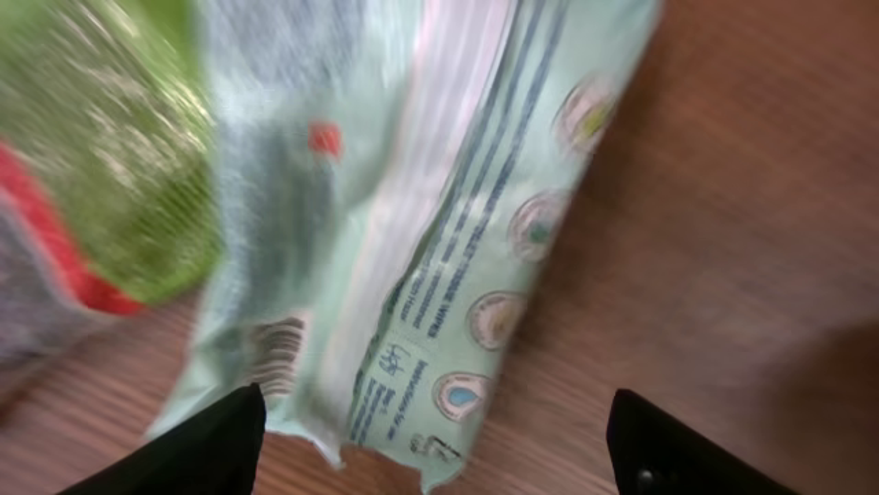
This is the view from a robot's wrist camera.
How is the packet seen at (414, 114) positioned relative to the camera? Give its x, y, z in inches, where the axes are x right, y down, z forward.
(-0.2, -1.0, 3.6)
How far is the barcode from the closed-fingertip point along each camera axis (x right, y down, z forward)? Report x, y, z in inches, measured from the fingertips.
(-1.5, -0.5, 0.6)
